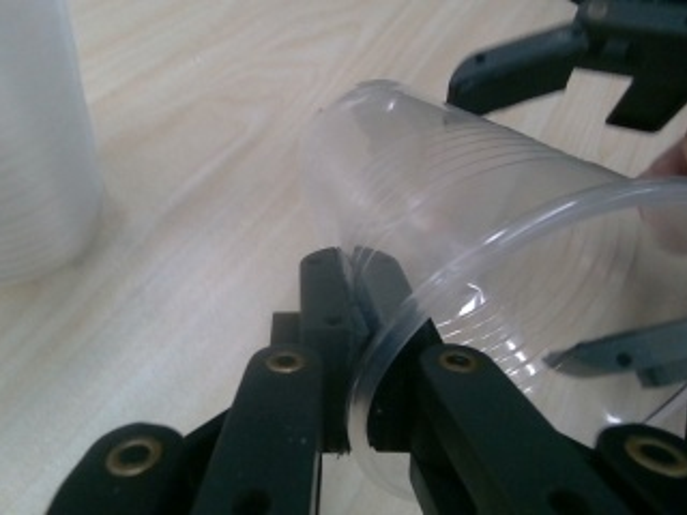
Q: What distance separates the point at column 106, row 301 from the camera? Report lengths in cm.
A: 15.7 cm
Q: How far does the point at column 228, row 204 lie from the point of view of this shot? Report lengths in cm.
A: 19.4 cm
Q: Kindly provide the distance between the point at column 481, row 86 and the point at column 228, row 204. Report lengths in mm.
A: 108 mm
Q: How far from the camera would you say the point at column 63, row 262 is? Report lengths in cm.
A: 15.8 cm
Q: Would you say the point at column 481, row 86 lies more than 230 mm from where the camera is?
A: no
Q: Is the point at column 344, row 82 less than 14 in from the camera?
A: yes
